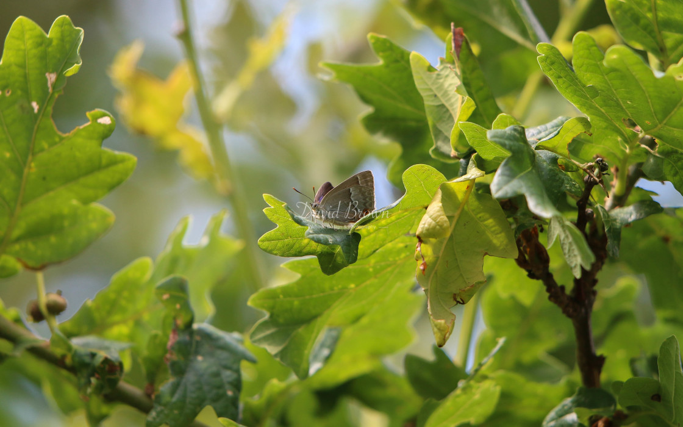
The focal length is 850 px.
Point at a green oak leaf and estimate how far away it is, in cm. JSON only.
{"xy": [350, 290], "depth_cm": 36.0}
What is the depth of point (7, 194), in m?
0.383
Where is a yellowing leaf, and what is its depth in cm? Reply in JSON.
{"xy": [457, 249], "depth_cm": 31.1}
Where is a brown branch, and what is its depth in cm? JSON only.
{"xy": [580, 290], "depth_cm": 34.4}
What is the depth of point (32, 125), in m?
0.370
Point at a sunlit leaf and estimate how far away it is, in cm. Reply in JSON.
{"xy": [350, 238], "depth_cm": 30.7}
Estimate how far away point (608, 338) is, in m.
0.476
